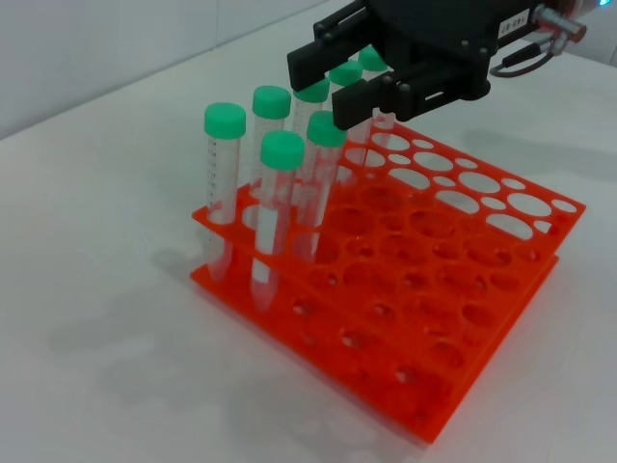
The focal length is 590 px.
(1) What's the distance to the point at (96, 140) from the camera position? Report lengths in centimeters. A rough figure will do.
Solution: 44 centimeters
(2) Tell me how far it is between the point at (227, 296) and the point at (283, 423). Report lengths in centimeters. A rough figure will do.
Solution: 8 centimeters
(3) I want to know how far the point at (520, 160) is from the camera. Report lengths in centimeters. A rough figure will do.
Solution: 52 centimeters
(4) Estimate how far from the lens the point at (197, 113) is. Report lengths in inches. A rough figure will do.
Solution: 20 inches
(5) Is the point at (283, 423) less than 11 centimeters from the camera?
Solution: no
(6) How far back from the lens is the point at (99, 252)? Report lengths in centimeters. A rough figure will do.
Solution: 34 centimeters
